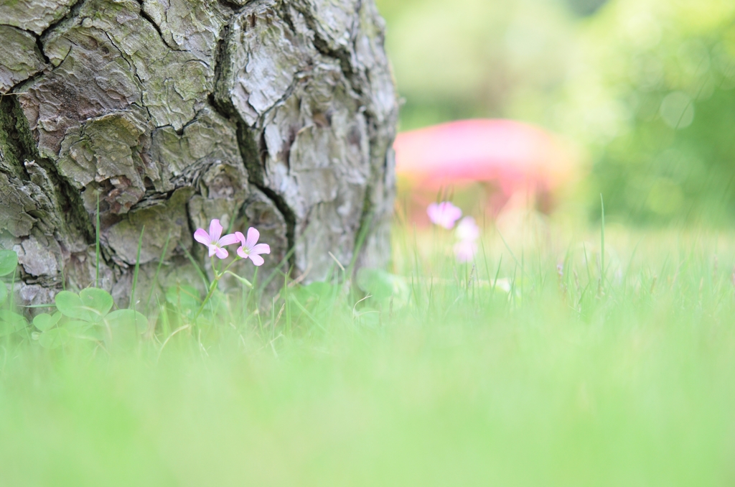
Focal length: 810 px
Prompt: depth of the flower stem at (213, 285)
Response: I'd estimate 0.337 m.

Prompt: The pink flower at (215, 239) — depth?
Response: Roughly 0.346 m from the viewpoint.

Prompt: What distance is the spot at pixel (558, 397) from the camera at?
Response: 0.262 m or so.

